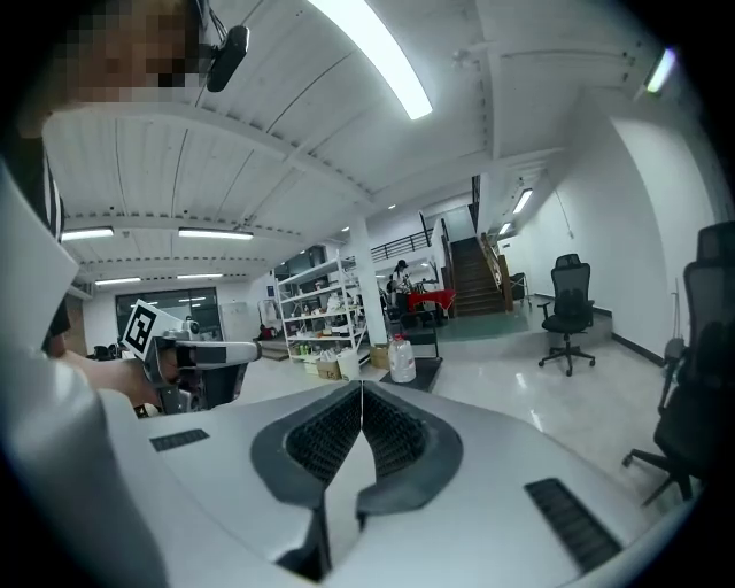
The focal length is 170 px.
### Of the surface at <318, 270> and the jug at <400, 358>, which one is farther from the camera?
surface at <318, 270>

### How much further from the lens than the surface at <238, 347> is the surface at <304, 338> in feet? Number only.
10.3

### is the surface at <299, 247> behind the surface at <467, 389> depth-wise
Yep

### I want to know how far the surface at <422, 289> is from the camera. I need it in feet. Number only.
14.9

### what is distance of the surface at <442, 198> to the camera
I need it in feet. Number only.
23.0

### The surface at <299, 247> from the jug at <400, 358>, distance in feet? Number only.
11.9

